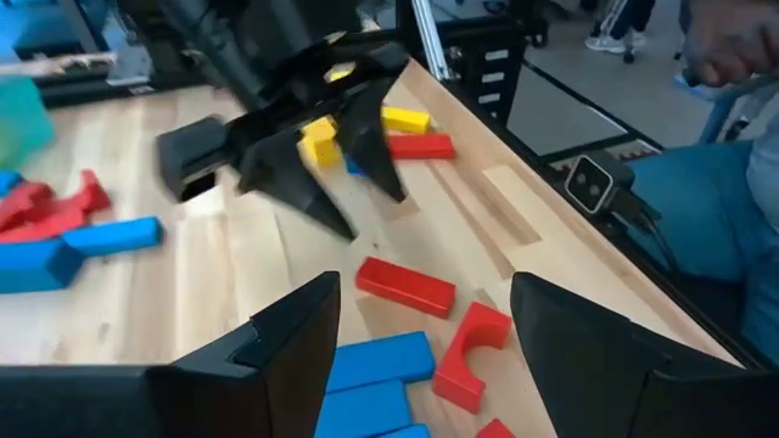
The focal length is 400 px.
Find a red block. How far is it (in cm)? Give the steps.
Pixel: (402, 285)
Endpoints: (358, 270), (453, 303)
Span in pixels = sqrt((453 - 358)**2 + (303 - 270)**2) = 101 px
Physical span ~ 7.8 cm
Distance = focal length * physical span / span in pixels = 400 * 7.8 / 101 = 30.9 cm
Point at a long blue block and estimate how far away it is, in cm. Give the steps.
Pixel: (106, 239)
Endpoints: (110, 223), (116, 253)
Span in pixels = sqrt((116 - 110)**2 + (253 - 223)**2) = 31 px
Physical span ~ 2.7 cm
Distance = focal length * physical span / span in pixels = 400 * 2.7 / 31 = 34.8 cm
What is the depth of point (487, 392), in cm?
25.6
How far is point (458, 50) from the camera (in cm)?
69.1
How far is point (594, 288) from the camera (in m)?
0.315
